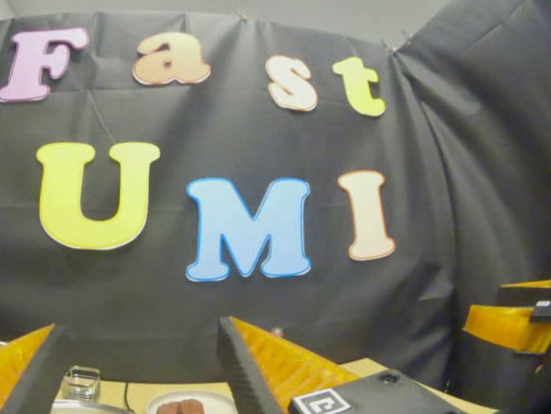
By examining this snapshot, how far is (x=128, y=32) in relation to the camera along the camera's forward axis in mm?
908

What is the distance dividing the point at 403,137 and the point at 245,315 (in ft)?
3.214

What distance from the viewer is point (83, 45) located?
2.682 feet

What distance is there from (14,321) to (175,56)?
1092 mm

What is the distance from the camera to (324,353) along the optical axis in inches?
35.50

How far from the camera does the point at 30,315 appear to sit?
607mm

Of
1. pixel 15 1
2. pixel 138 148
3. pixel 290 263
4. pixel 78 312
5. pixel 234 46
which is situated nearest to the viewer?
pixel 78 312

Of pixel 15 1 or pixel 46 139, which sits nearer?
pixel 46 139

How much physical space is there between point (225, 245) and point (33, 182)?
57.4cm

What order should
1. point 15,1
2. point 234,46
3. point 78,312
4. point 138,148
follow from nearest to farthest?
point 78,312 < point 138,148 < point 234,46 < point 15,1

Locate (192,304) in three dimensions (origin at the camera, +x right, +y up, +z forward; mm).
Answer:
(-204, -299, 802)

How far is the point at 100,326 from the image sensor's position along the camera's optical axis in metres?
0.691

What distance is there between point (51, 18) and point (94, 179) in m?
0.845

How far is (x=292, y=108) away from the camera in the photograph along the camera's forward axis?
104.4 cm

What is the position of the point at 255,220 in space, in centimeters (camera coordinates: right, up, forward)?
(-5.7, -4.4, 90.7)

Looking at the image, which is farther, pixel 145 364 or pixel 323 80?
pixel 323 80

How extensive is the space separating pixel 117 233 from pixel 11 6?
2821 mm

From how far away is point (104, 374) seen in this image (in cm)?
67.6

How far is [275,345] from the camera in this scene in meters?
0.123

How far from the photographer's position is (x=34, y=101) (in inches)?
27.72

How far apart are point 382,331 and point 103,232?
0.966 m

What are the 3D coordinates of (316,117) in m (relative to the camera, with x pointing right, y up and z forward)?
(0.164, 0.341, 1.083)
